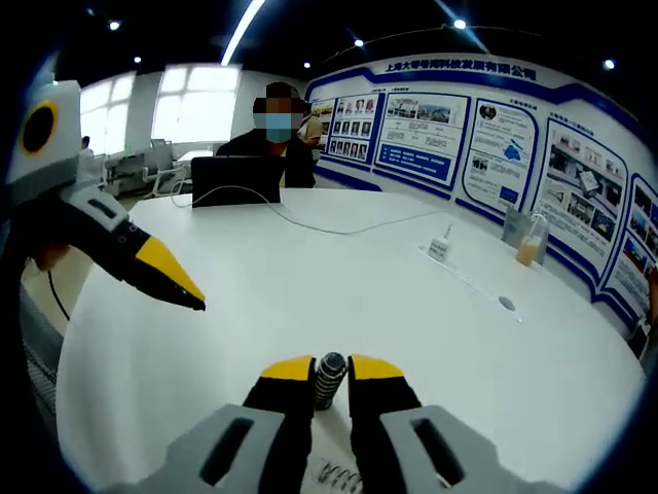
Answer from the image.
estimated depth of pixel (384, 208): 671 mm
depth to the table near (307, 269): 286 mm
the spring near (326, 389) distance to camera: 108 mm
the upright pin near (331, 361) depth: 103 mm
